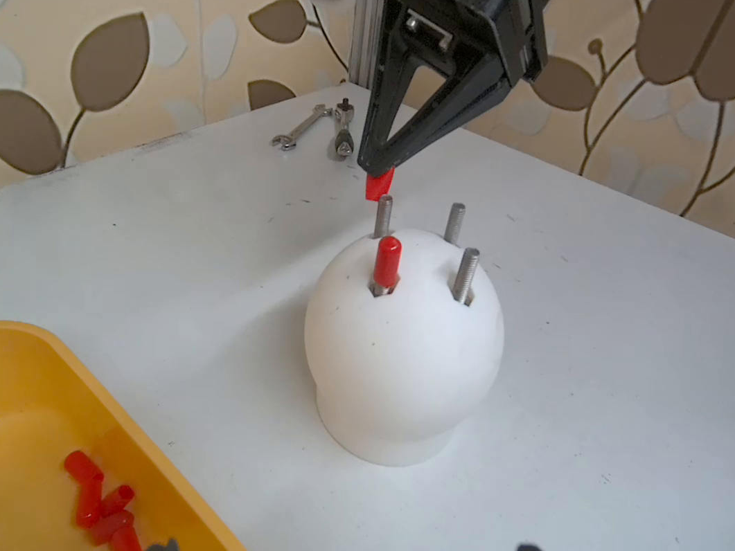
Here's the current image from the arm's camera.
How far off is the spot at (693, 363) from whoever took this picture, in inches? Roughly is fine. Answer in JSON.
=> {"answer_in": 15}
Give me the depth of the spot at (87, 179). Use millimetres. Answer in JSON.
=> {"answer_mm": 479}
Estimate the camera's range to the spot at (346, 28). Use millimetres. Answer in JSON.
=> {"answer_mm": 789}
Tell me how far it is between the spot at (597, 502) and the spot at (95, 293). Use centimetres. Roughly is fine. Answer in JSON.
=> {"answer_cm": 38}
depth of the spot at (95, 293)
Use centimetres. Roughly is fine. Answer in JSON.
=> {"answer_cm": 36}
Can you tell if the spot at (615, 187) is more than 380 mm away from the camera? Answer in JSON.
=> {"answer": true}
